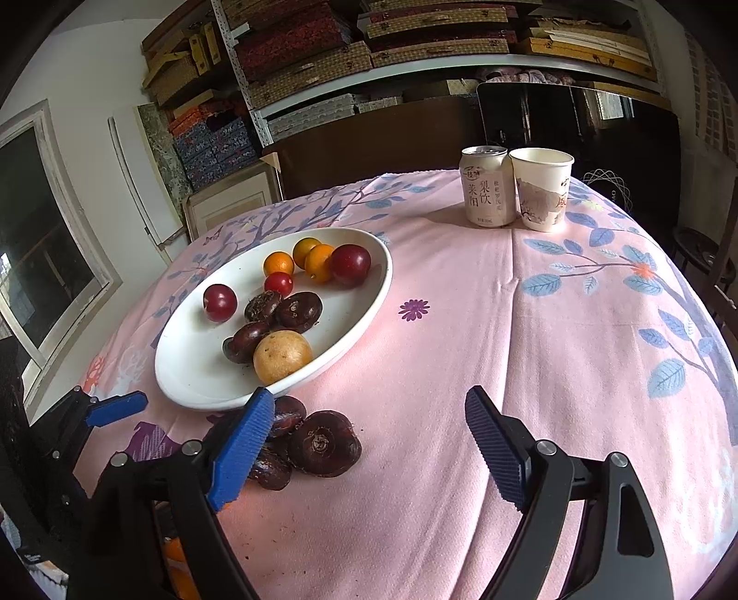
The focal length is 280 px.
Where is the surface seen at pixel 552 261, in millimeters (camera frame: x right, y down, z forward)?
(168, -49, 223)

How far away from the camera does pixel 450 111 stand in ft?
2.689

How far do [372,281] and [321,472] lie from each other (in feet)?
0.533

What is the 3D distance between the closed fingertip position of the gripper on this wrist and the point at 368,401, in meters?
0.056

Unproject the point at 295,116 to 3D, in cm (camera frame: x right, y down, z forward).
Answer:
(-32.8, -85.6, 97.7)

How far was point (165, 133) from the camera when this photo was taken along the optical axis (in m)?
1.034

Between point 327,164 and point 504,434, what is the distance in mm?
1199

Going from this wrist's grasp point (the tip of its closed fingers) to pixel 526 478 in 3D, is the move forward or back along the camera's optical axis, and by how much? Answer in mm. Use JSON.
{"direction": "back", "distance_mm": 70}

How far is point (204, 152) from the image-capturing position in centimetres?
114.4

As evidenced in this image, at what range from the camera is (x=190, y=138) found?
1088 mm

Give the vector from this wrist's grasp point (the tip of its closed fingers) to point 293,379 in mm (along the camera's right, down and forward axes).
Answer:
(-48, 2, 33)

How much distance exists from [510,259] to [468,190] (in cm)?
10.1

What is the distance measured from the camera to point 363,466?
0.148 meters

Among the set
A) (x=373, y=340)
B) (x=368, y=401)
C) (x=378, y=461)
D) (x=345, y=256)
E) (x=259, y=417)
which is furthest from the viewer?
(x=345, y=256)

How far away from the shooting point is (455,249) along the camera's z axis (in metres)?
0.284

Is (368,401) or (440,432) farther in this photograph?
(368,401)

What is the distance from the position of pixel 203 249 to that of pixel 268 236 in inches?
8.40

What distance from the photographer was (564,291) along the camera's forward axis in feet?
0.635

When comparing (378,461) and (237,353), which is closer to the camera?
(378,461)

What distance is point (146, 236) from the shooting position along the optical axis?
1079 mm

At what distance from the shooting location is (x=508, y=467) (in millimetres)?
67

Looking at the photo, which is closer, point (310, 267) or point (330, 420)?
point (330, 420)

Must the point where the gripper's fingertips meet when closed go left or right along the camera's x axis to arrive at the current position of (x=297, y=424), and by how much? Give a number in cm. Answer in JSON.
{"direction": "left", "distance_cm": 4.6}

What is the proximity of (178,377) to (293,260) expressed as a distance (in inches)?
6.87

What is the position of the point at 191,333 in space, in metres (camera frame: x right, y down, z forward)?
(-0.206, 0.021, 0.279)

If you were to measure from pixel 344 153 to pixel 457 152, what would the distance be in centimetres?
44.3

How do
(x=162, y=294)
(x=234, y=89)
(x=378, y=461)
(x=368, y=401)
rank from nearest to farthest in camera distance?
(x=378, y=461), (x=368, y=401), (x=162, y=294), (x=234, y=89)
